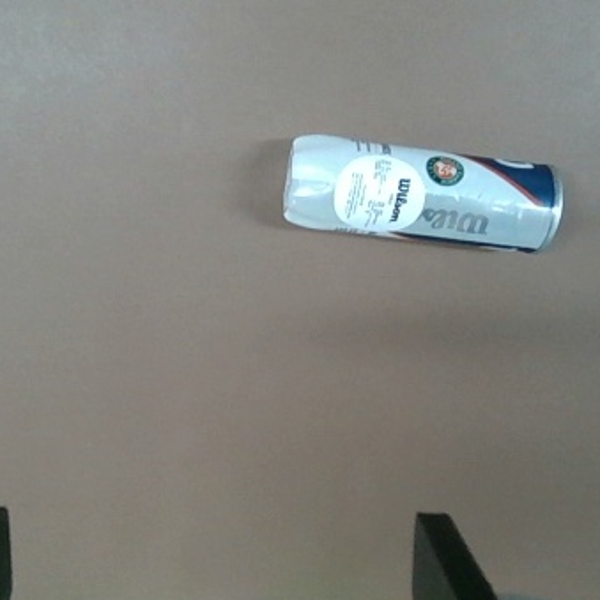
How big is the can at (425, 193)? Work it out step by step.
Actual size ≈ 21.6 cm
Edges: (286, 178), (561, 208)
Size in pixels = sqrt((561 - 286)^2 + (208 - 178)^2) = 277 px
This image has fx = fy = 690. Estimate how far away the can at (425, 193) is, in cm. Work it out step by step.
Depth = focal length * actual size / size in pixels = 690 * 21.6 / 277 = 53.8 cm
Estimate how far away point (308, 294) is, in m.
0.621
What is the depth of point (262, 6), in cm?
56.2
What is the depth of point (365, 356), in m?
0.636
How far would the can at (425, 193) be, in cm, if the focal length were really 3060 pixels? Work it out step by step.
Depth = focal length * actual size / size in pixels = 3060 * 21.6 / 277 = 238.6 cm
